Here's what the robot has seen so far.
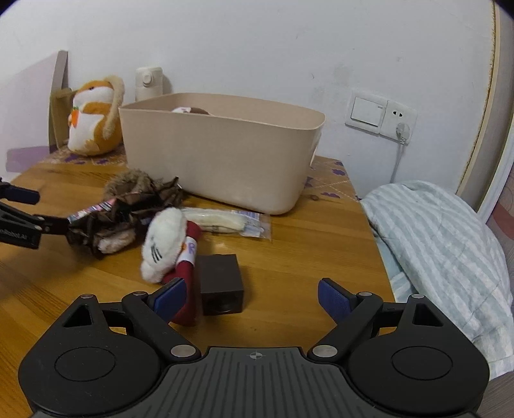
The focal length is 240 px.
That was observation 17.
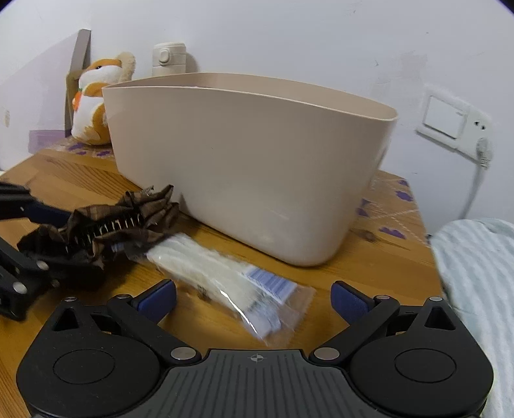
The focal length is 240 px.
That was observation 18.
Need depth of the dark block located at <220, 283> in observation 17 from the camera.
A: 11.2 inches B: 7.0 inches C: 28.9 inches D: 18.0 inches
B
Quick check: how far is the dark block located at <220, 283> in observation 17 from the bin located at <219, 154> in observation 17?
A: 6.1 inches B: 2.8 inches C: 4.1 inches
A
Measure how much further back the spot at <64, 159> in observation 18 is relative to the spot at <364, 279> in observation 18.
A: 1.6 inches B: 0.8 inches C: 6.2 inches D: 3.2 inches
C
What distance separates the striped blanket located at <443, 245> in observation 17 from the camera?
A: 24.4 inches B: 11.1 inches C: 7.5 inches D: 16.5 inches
B
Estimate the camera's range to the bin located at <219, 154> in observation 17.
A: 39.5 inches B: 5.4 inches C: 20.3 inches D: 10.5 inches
D
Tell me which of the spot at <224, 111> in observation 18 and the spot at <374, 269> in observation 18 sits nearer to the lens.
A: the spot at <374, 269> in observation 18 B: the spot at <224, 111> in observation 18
B
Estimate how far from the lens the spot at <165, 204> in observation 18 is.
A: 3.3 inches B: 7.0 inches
B
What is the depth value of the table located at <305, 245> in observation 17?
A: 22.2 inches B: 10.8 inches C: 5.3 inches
B
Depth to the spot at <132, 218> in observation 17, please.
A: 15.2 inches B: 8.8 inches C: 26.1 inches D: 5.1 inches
B
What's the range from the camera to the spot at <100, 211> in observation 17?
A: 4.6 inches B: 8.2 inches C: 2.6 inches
B
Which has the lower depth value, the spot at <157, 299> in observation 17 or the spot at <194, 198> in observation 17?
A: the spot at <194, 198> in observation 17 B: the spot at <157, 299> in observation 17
B
